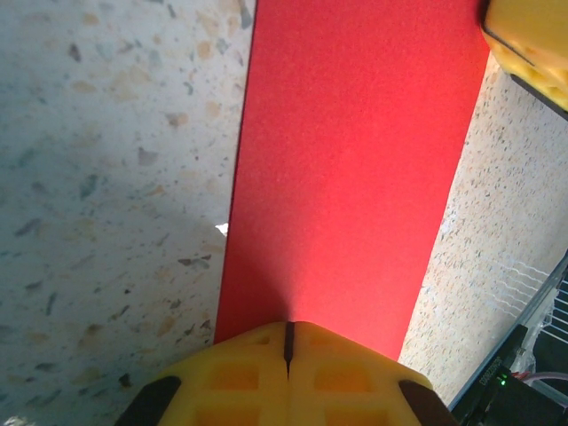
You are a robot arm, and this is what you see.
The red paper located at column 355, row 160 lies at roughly 87 mm from the camera.
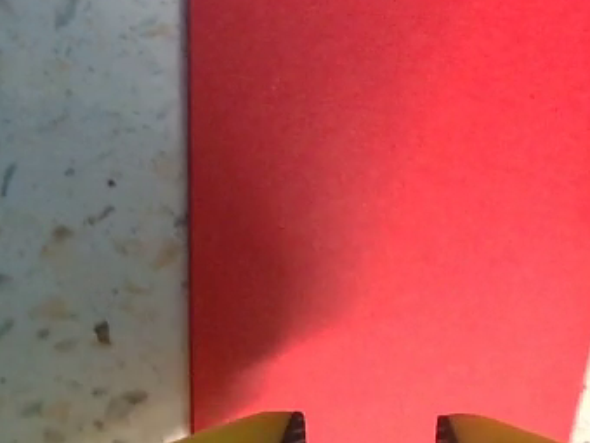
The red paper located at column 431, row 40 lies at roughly 98 mm from the camera.
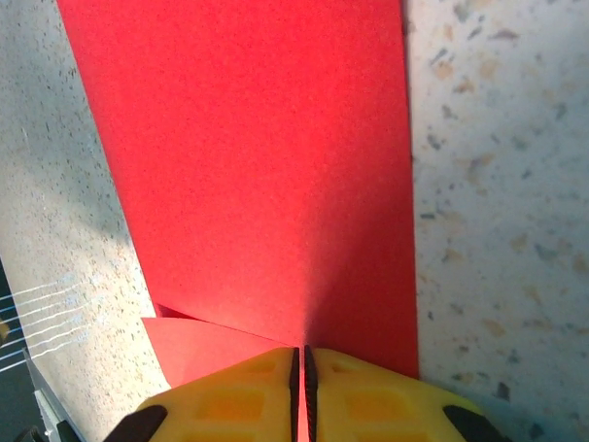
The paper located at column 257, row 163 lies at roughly 90 mm from the camera.
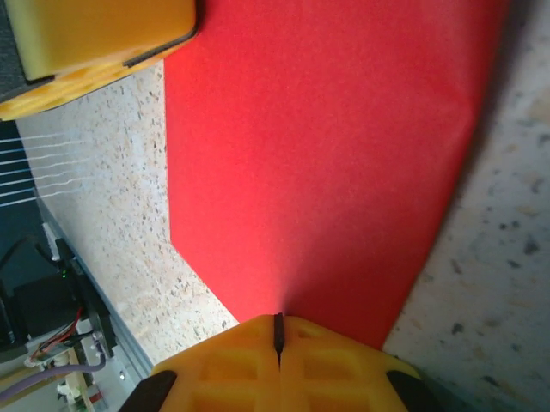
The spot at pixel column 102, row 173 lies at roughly 203 mm from the camera.
